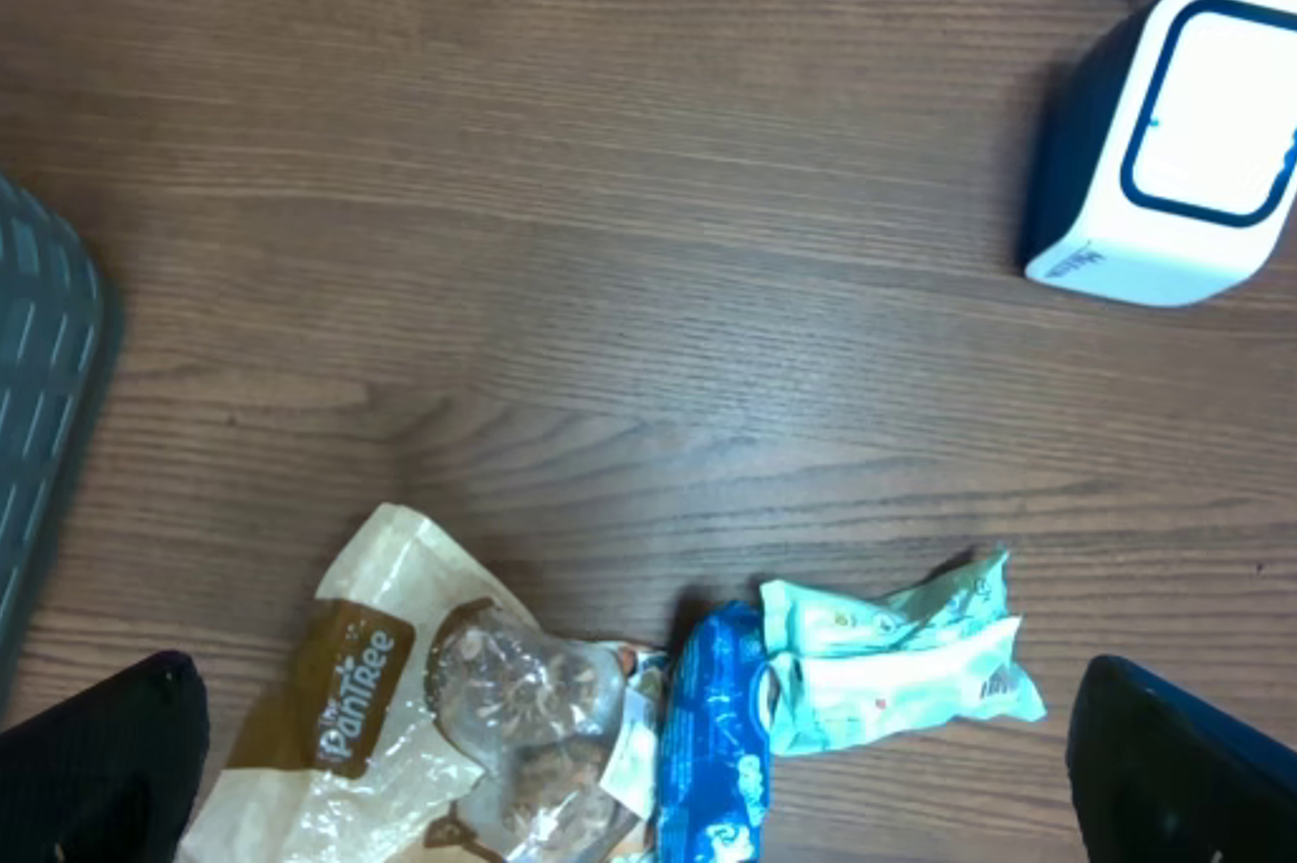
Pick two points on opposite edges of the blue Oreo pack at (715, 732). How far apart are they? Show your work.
Real size: about 4.3 cm
Endpoints: (665, 732), (766, 734)
Size in the image = sqrt((766 - 665)^2 + (734 - 732)^2) = 101 px
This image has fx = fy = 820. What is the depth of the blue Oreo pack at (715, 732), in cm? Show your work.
Distance = focal length * real size / size in the image = 820 * 4.3 / 101 = 34.9 cm
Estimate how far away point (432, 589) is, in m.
0.355
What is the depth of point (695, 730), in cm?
35.2
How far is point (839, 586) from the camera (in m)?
0.400
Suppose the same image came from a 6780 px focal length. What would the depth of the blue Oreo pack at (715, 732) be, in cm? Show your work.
Distance = focal length * real size / size in the image = 6780 * 4.3 / 101 = 288.7 cm
